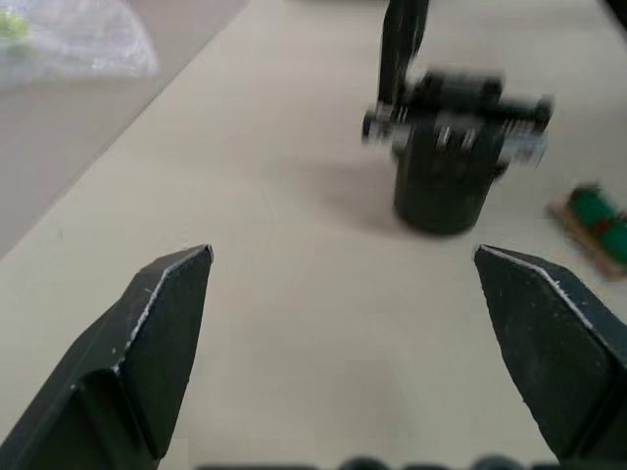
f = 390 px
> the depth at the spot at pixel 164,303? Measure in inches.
2.7 inches
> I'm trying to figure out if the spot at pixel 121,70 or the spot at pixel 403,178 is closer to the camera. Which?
The spot at pixel 403,178
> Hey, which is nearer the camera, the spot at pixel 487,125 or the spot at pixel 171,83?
The spot at pixel 487,125
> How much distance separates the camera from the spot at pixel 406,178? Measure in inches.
7.8 inches
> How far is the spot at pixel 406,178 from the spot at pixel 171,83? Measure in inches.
10.8 inches
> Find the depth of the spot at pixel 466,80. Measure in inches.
7.2 inches
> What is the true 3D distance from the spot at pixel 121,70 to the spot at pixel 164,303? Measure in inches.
14.7 inches
